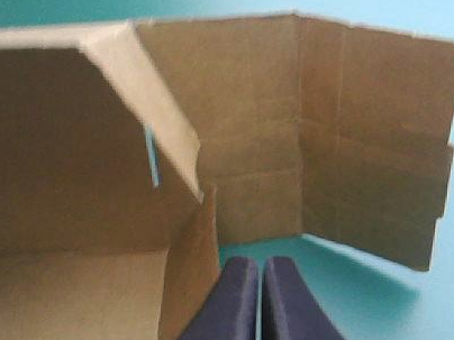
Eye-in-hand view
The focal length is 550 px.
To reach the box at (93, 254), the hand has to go left.
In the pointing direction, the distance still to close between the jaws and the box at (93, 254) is 261 mm.
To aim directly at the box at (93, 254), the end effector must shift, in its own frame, down.
